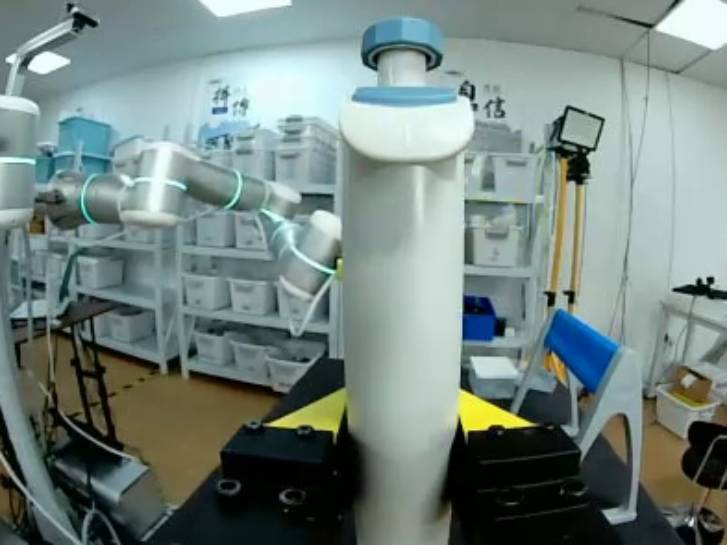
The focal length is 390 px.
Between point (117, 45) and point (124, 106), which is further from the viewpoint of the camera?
point (124, 106)

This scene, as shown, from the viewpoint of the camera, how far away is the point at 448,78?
8.352 ft

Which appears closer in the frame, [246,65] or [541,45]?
[541,45]

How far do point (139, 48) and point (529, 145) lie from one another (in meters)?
3.372

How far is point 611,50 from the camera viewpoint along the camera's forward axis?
216.6cm

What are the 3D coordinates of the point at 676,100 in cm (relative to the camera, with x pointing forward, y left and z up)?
(219.1, -252.5, 139.1)

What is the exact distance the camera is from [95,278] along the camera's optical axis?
2.725 m

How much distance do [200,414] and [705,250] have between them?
3.897 metres

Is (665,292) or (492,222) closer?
(492,222)

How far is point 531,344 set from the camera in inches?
83.10

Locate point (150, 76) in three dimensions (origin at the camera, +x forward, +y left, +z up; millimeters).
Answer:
(3020, 2113, 1829)

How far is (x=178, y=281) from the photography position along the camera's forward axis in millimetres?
2503

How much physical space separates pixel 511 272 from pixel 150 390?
7.990ft

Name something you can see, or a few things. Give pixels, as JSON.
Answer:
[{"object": "white pipette", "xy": [400, 283]}]

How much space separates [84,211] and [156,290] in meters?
1.985

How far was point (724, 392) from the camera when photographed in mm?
1778

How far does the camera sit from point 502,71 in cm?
246.3

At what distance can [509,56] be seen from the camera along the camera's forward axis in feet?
7.999
